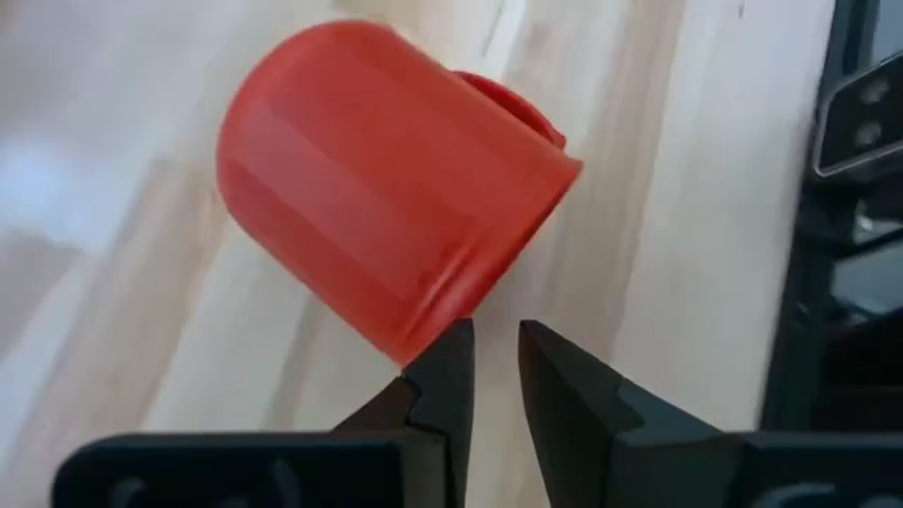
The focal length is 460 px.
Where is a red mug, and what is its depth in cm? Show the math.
Location: (397, 171)
Edge pixels: (258, 65), (505, 268)
Apparent size = sqrt((505 - 258)^2 + (268 - 65)^2) = 320 px
Actual size ≈ 8.7 cm
Distance from the camera = focal length * actual size / apparent size = 460 * 8.7 / 320 = 12.5 cm
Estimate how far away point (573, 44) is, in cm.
21.2
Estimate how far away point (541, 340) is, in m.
0.091
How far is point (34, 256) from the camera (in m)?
0.187
